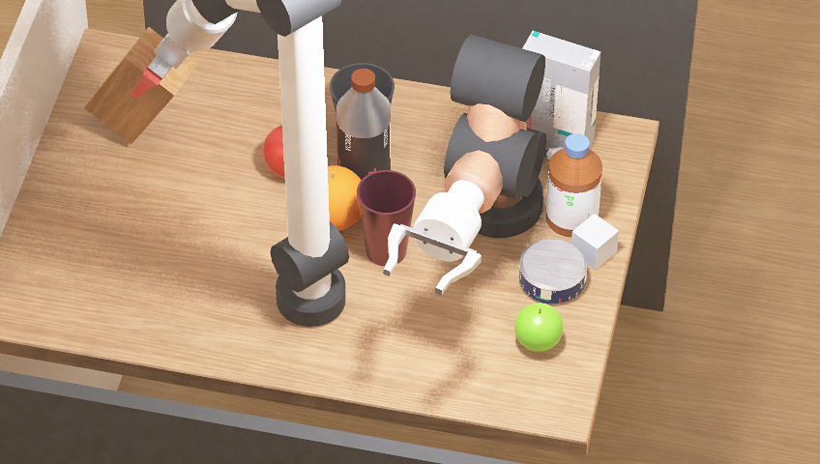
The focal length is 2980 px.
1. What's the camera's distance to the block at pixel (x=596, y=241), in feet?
12.3
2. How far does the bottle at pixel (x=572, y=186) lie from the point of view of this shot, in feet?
12.3
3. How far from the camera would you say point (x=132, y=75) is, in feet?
12.4
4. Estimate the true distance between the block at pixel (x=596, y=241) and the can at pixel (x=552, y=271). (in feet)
0.2
